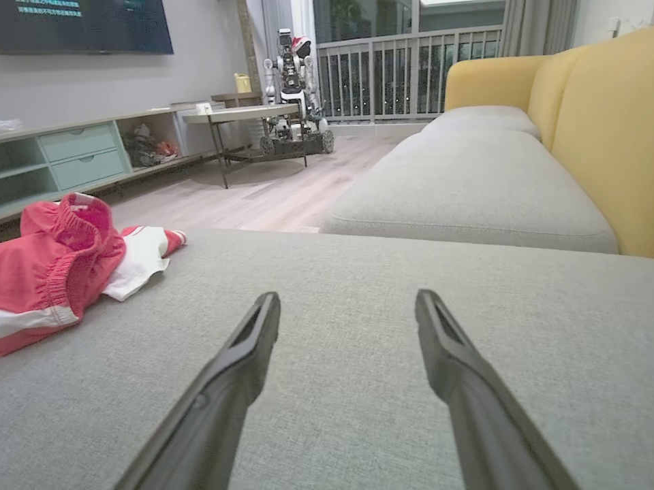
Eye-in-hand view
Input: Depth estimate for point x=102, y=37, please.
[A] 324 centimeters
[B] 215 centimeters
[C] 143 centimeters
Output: B
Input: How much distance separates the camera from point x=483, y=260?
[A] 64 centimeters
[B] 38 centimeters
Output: B
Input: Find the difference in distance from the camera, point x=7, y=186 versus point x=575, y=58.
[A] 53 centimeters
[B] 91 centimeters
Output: A
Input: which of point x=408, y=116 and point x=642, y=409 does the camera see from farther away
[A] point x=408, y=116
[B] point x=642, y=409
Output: A
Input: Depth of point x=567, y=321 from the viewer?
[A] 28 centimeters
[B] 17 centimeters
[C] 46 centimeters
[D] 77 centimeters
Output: A
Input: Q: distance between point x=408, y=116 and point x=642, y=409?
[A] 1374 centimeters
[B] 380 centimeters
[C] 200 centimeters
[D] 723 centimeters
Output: B
